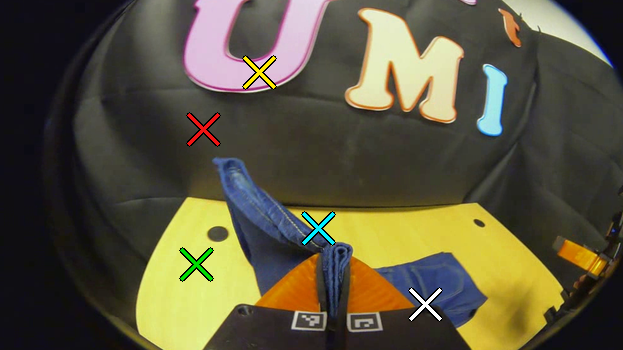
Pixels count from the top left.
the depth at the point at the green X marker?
34.1 centimetres.
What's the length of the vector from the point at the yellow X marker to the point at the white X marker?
60.6 centimetres.
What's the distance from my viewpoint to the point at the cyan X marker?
51.3 centimetres.
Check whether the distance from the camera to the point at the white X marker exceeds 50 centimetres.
No.
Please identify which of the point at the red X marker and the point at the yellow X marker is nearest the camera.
The point at the yellow X marker.
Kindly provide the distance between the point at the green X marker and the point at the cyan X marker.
32.1 centimetres.
